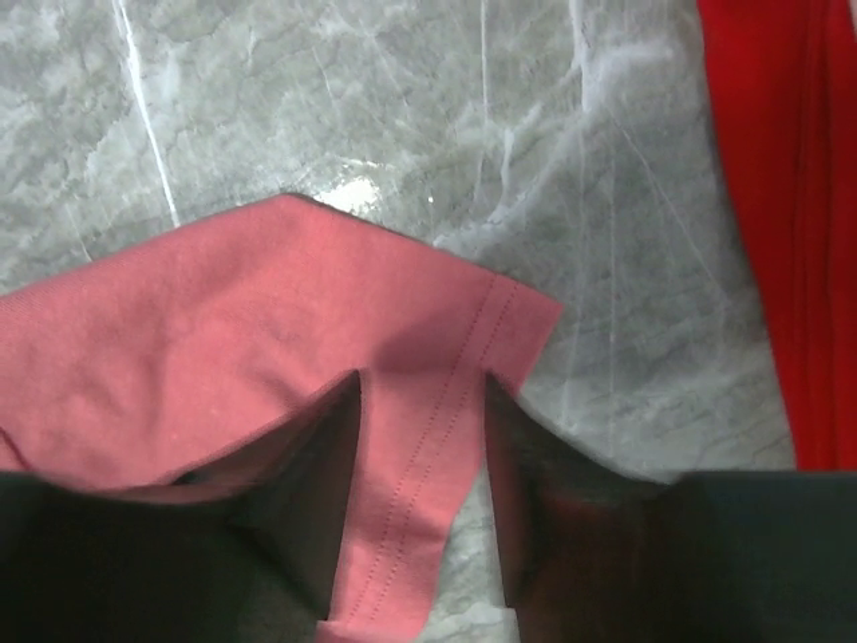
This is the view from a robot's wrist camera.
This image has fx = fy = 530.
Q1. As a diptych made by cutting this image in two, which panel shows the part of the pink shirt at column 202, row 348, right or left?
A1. left

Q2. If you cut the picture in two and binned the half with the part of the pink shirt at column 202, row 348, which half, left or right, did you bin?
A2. left

